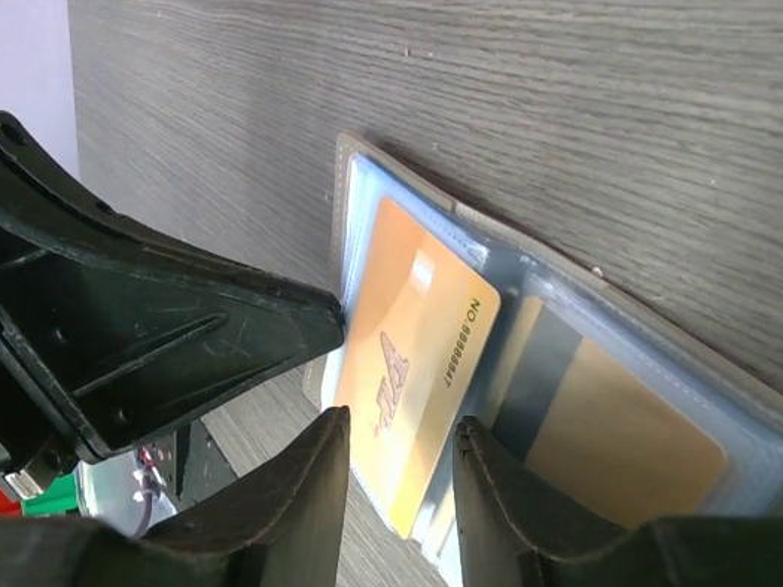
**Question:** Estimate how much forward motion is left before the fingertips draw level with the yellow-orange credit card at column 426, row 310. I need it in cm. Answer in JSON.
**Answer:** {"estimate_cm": 2.2}

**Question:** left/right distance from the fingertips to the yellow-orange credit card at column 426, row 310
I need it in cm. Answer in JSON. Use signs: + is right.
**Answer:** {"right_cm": 0.7}

